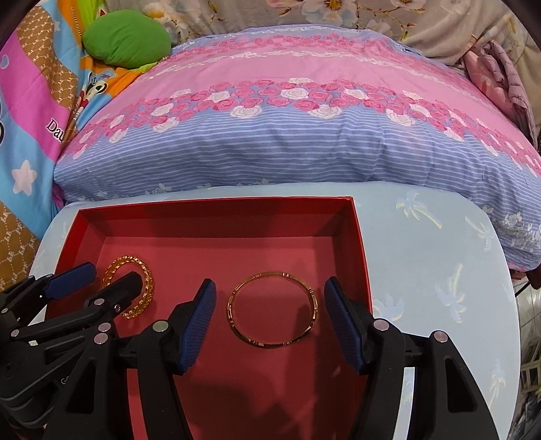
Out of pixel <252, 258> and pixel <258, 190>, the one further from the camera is pixel <258, 190>.
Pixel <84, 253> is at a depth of 153 mm.
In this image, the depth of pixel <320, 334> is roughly 128 mm.
